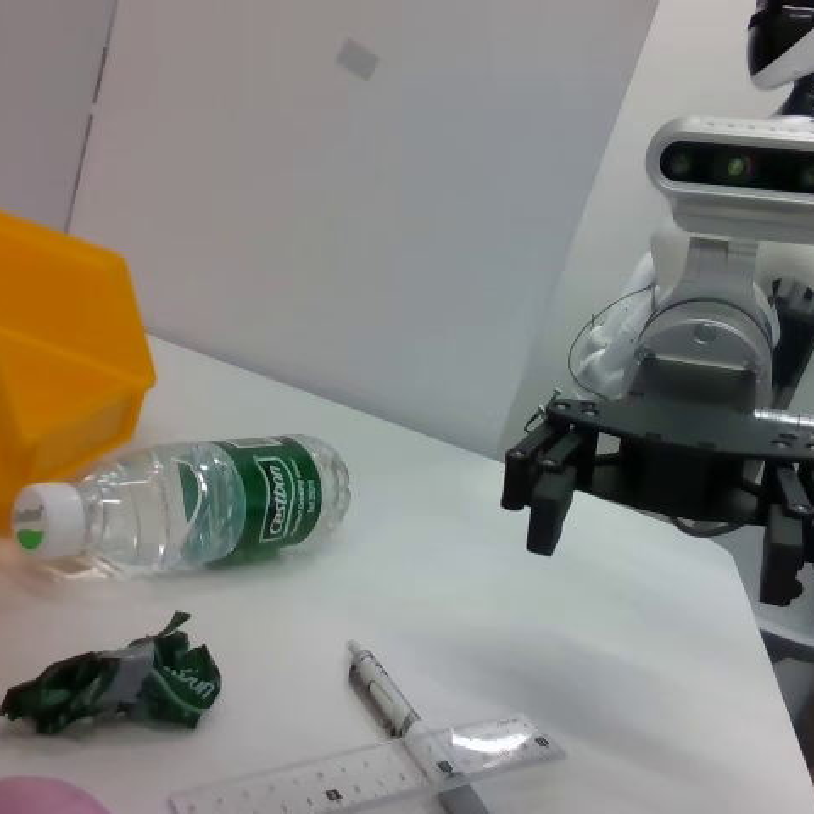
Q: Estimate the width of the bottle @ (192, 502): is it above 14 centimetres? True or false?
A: False
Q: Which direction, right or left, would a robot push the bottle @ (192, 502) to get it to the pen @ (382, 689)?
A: Right
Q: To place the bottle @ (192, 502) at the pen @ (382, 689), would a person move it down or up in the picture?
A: Down
